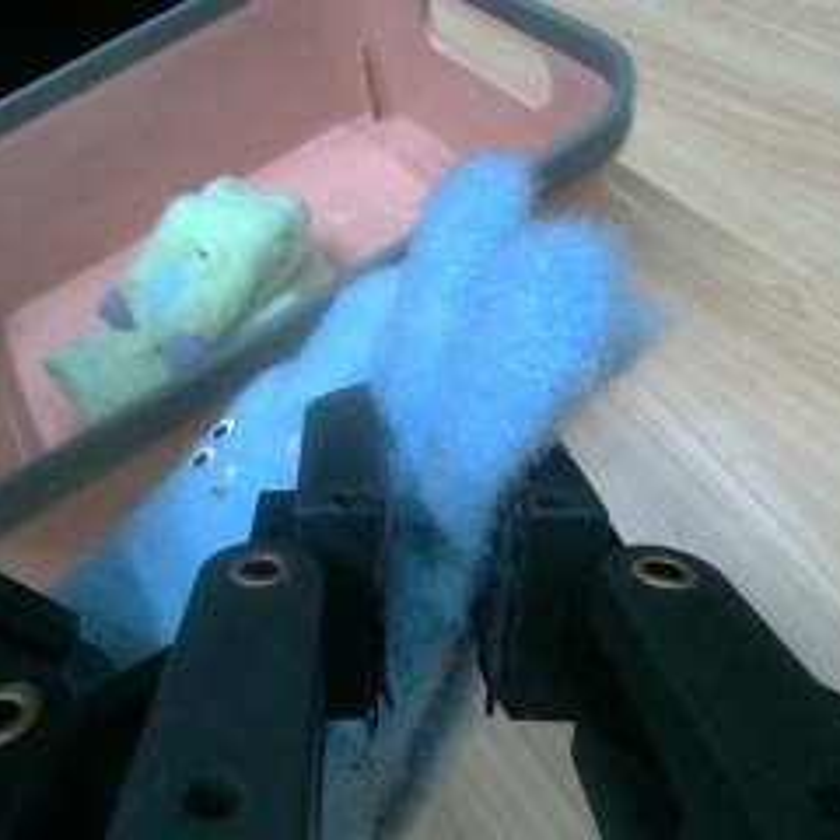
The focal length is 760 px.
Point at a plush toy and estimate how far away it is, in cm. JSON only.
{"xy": [225, 264], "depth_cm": 27.9}
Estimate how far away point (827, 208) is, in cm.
29.8
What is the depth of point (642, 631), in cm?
6.2
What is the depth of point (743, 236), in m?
0.300
